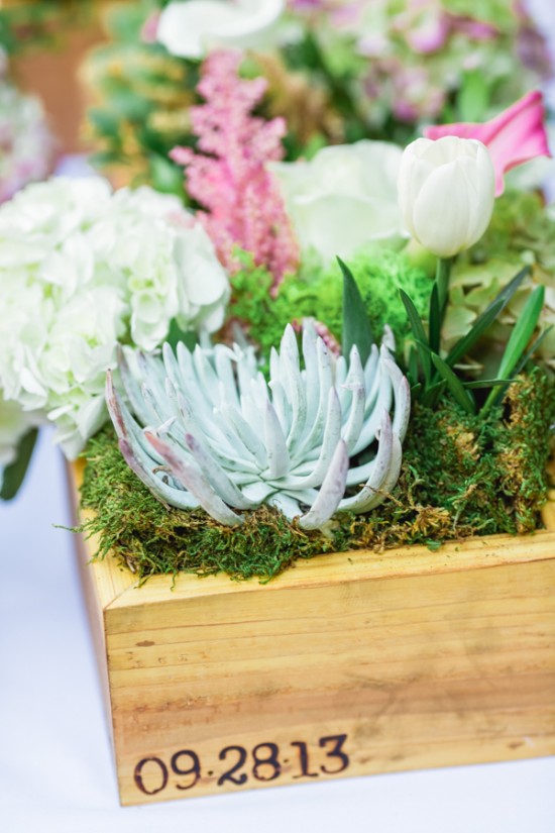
How far away does the pink flower at pixel (237, 170) sit from the point where this was shot? Answer: 66.3 centimetres or so.
What's the straight distance from the pink flower at pixel (237, 170) over to the green leaf at pixel (519, 340)? Answer: Close to 17.2 centimetres.
Could you check if the green leaf at pixel (519, 340) is closer to the camera than 100 centimetres? (Y/N) Answer: Y
The white rose at pixel (344, 197): more than 130 centimetres from the lens or not? (Y/N) Answer: N
Say how far the white rose at pixel (344, 197) is from the green stem at pixel (443, 283). Answer: The distance is about 8.1 centimetres.
